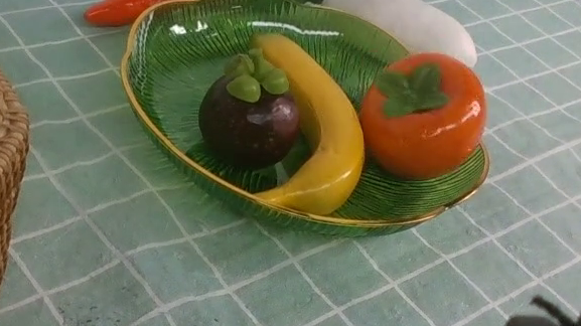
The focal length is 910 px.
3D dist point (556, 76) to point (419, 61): 314 mm
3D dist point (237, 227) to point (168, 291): 77 mm
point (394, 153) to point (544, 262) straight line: 141 mm
